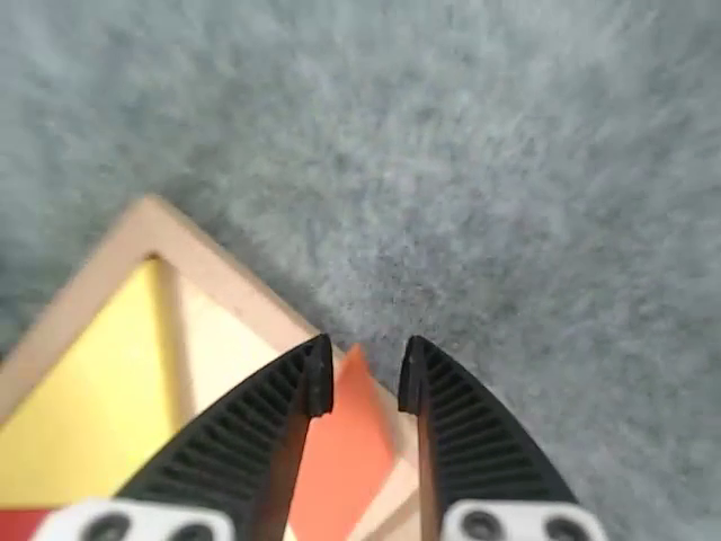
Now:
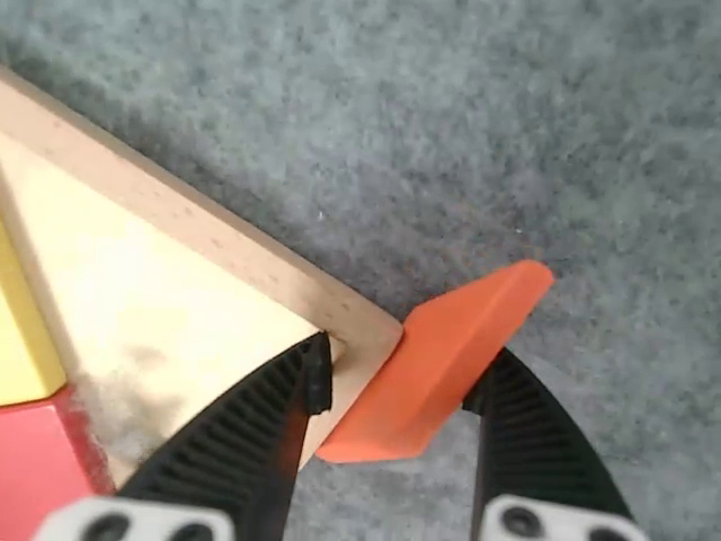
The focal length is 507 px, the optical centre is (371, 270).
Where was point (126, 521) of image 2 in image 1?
on the gripper
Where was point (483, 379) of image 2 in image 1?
on the gripper
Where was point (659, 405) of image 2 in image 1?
out of view
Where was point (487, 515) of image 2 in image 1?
on the gripper
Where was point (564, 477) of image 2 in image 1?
on the gripper
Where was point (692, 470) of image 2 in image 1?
out of view
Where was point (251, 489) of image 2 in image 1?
on the gripper
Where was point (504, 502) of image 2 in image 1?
on the gripper
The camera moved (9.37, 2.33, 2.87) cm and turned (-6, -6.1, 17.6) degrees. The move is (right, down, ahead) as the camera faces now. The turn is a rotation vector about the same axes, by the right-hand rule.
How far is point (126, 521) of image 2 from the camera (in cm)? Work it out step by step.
Same point in image 1: it moves with the camera, so can't triangulate
Estimated depth ~ 7.1 cm
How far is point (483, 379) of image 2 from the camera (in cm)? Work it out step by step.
Same point in image 1: it moves with the camera, so can't triangulate
Estimated depth ~ 10.8 cm
